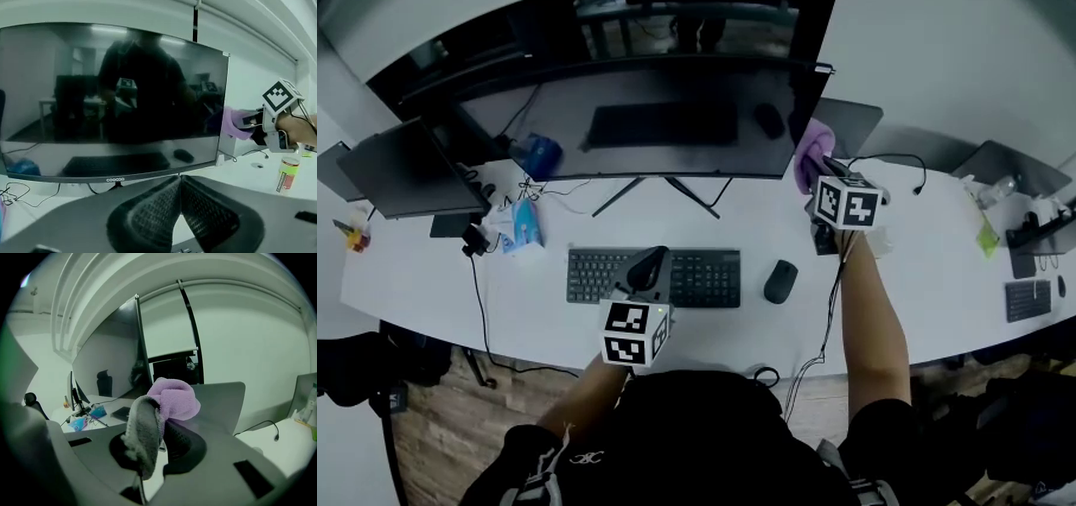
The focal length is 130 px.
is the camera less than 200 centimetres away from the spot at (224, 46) Yes
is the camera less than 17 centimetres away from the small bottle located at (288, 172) No
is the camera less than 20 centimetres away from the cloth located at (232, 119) No
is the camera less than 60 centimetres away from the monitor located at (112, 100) Yes
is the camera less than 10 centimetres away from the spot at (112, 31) No
